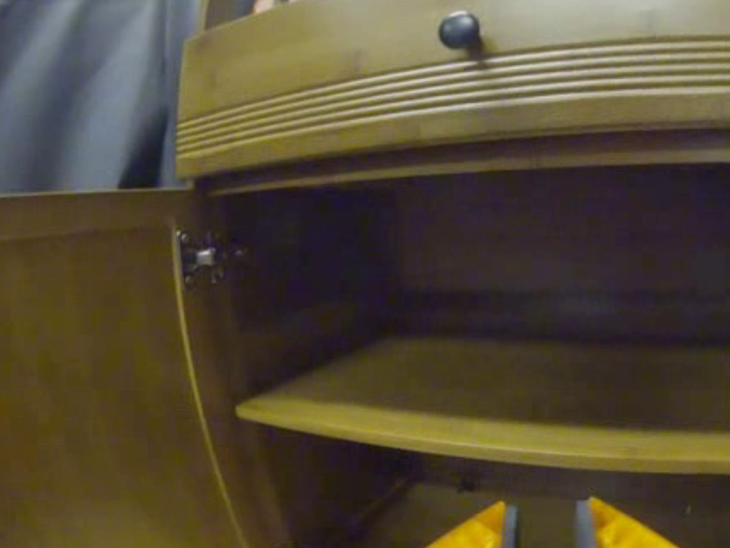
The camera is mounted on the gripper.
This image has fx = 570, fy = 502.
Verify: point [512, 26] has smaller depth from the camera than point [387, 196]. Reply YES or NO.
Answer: YES
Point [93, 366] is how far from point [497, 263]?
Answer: 48 cm
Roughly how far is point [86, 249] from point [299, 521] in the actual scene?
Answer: 39 cm
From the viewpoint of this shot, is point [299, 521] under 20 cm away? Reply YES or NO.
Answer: NO
